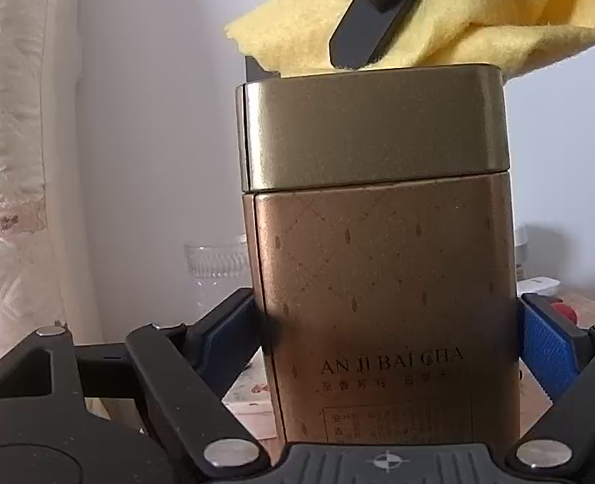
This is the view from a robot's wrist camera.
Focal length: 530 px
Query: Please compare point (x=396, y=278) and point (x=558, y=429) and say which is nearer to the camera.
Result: Closer: point (x=558, y=429)
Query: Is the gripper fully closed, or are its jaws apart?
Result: The gripper's jaws are apart, with one on each side of a metallic tin.
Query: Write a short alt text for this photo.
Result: A robotic gripper with blue pads on its jaws holds a bronze and gold tea tin in front of a pale wall.
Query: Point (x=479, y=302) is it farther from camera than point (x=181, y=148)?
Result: No
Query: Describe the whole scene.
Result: A bronze tin with a gold lid, printed with the words "AN JI BAI CHA", stands between the blue-padded jaws of a black gripper. A yellow cloth and a dark gripper-like part show above the lid. Behind are a clear ribbed glass, a pale wall and a cream curtain-like fabric on the left.
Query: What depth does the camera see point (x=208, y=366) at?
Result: Maybe 109 millimetres.
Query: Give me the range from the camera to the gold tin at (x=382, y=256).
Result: Somewhere near 121 millimetres.
